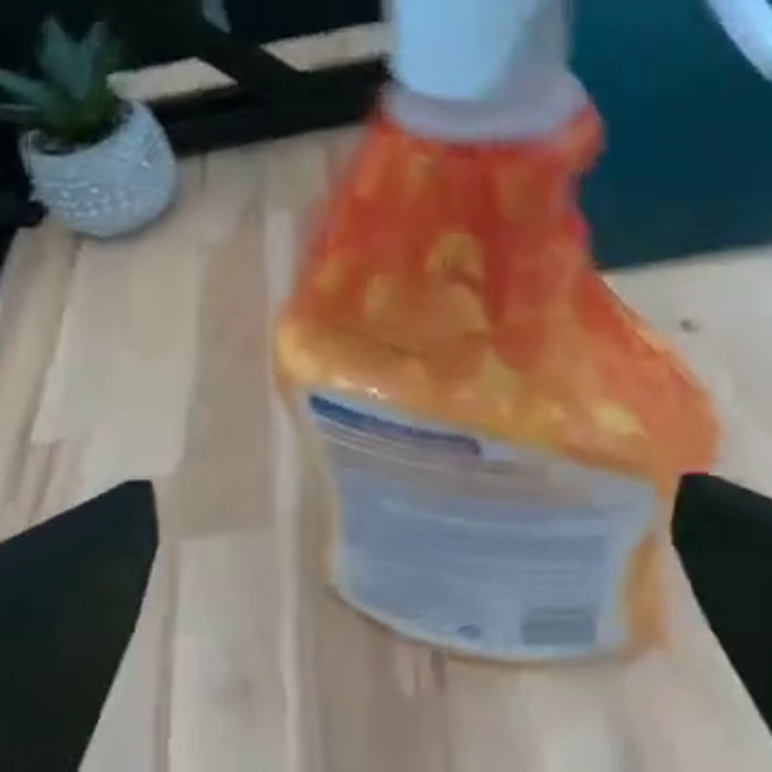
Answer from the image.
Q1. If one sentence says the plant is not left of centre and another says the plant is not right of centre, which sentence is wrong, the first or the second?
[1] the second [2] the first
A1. 2

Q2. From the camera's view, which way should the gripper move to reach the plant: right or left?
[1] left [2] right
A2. 1

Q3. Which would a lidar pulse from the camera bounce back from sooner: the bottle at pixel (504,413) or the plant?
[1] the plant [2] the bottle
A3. 2

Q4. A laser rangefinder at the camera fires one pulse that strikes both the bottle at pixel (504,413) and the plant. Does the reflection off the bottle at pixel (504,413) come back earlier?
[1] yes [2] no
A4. 1

